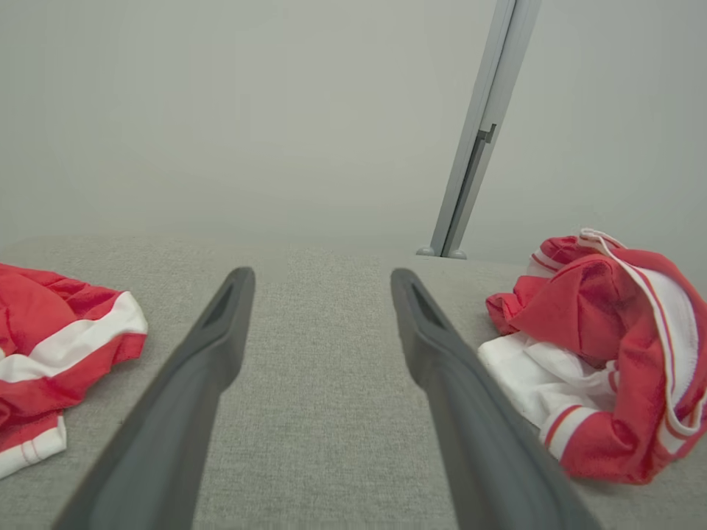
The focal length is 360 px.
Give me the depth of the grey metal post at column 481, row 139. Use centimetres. I'd estimate 68.4 centimetres.
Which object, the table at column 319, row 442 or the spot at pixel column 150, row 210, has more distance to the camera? It's the spot at pixel column 150, row 210.
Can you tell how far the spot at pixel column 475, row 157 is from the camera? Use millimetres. I'd estimate 701 millimetres.
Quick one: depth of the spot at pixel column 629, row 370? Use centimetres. The spot at pixel column 629, row 370 sits about 20.5 centimetres away.
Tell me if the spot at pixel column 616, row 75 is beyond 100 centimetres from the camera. no
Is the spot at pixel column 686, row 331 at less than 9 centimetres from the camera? no
